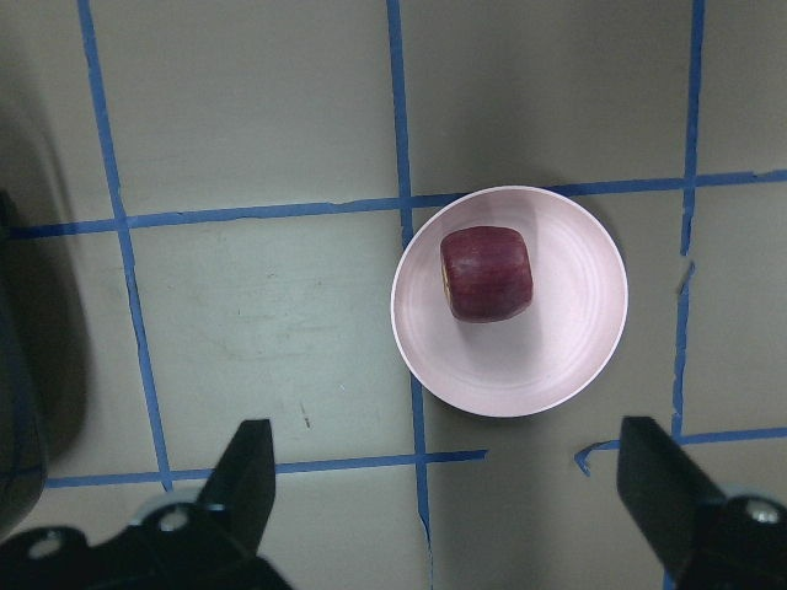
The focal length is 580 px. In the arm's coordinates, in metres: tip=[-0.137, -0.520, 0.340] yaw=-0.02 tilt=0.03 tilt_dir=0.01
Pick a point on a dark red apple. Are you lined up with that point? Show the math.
Dark red apple: pixel (487, 279)
Where the gripper would land: (412, 261)
Offset right in the picture ≈ 0.052 m
Offset up in the picture ≈ -0.006 m
Picture right, in the arm's axes = (cos(yaw), sin(yaw)) = (cos(-0.02), sin(-0.02)) = (1.000, -0.020)
Picture up, in the arm's axes = (-sin(yaw), cos(yaw)) = (0.020, 1.000)
Move = offset right × picture right + offset up × picture up = 0.052 × (1.000, -0.020) + (-0.006) × (0.020, 1.000) = (0.052, -0.007) m
Goal = tip + move = (-0.137, -0.520) + (0.052, -0.007) = (-0.085, -0.527) m
Distance to move = √(0.052² + (-0.007)²) = 0.052 m
Lined up (within 0.02 m)? 0.052 ≥ 0.02, so no
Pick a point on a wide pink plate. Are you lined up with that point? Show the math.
Wide pink plate: pixel (520, 365)
Where the gripper would land: (412, 261)
Offset right in the picture ≈ 0.095 m
Offset up in the picture ≈ -0.098 m
Picture right, in the arm's axes = (cos(yaw), sin(yaw)) = (cos(-0.02), sin(-0.02)) = (1.000, -0.020)
Picture up, in the arm's axes = (-sin(yaw), cos(yaw)) = (0.020, 1.000)
Move = offset right × picture right + offset up × picture up = 0.095 × (1.000, -0.020) + (-0.098) × (0.020, 1.000) = (0.093, -0.100) m
Goal = tip + move = (-0.137, -0.520) + (0.093, -0.100) = (-0.044, -0.620) m
Distance to move = √(0.093² + (-0.100)²) = 0.137 m
Lined up (within 0.02 m)? 0.137 ≥ 0.02, so no
